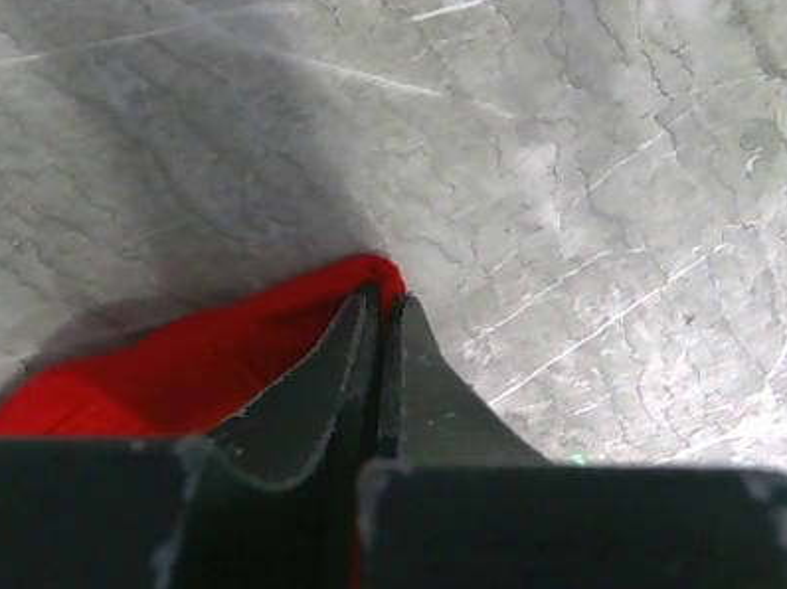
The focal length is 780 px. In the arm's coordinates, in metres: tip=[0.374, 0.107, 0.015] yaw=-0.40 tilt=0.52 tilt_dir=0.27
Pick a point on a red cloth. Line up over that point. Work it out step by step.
Red cloth: pixel (171, 386)
Where the gripper would land: (379, 294)
Error right in the image ≈ -0.042 m
Error up in the image ≈ -0.005 m
Image right, in the arm's axes = (cos(yaw), sin(yaw)) = (cos(-0.40), sin(-0.40)) = (0.921, -0.389)
Image up, in the arm's axes = (-sin(yaw), cos(yaw)) = (0.389, 0.921)
Move = error right · image right + error up · image up = -0.042 · (0.921, -0.389) + (-0.005) · (0.389, 0.921) = (-0.041, 0.012) m
Goal = tip + move = (0.374, 0.107) + (-0.041, 0.012) = (0.333, 0.119) m
Distance to move = √((-0.041)² + 0.012²) = 0.043 m
Lined up to begin with (within 0.02 m)? 0.043 ≥ 0.02, so no
